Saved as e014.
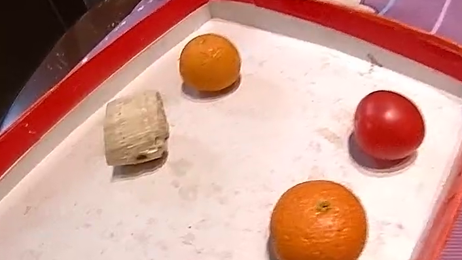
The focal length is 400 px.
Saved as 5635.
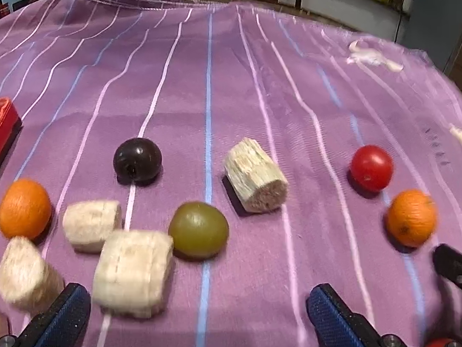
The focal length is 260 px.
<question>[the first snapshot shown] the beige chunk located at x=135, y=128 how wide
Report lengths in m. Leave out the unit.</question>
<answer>0.031</answer>
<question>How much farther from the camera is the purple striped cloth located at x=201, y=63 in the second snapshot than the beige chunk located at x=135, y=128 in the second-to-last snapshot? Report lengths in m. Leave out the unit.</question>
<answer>0.049</answer>
